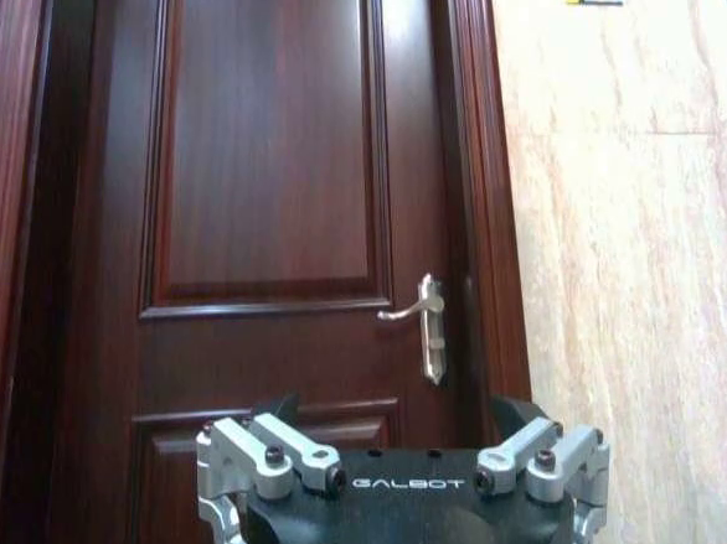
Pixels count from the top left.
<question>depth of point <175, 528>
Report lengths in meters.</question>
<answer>0.643 m.</answer>
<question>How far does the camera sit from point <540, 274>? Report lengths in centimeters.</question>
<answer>65.1 cm.</answer>
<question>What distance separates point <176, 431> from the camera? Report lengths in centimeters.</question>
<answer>66.6 cm.</answer>
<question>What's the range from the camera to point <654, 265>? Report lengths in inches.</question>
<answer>26.2 in.</answer>
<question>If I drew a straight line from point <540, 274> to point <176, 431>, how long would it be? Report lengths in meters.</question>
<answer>0.622 m.</answer>
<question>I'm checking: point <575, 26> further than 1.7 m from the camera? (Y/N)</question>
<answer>N.</answer>
